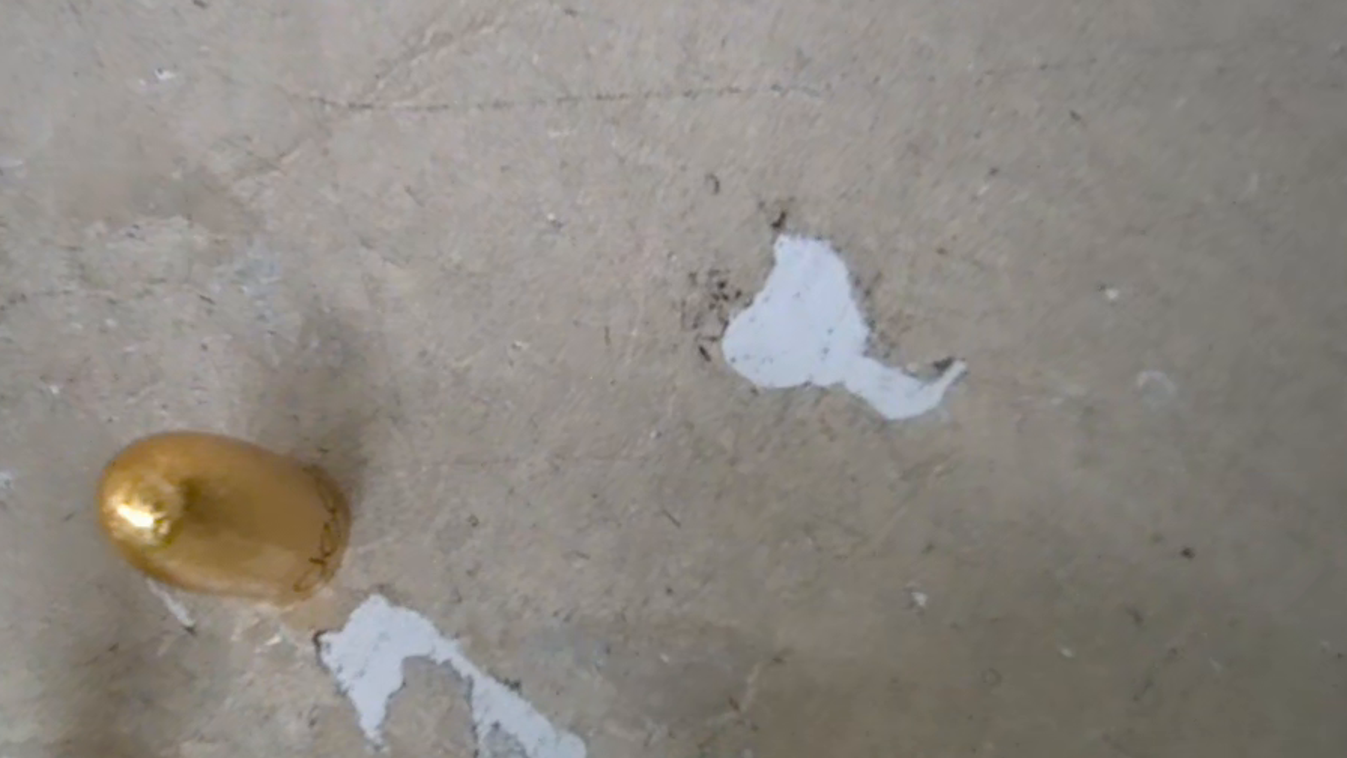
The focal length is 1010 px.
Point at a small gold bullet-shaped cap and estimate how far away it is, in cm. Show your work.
Pixel: (229, 519)
Opposite edges: (209, 592), (235, 440)
Apparent span = √((235 − 209)² + (592 − 440)²) = 154 px
Physical span ≈ 1.8 cm
Depth = focal length × physical span / apparent span = 1010 × 1.8 / 154 = 11.8 cm
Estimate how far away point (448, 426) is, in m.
0.146
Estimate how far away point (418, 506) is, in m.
0.145
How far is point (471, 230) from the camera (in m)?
0.150
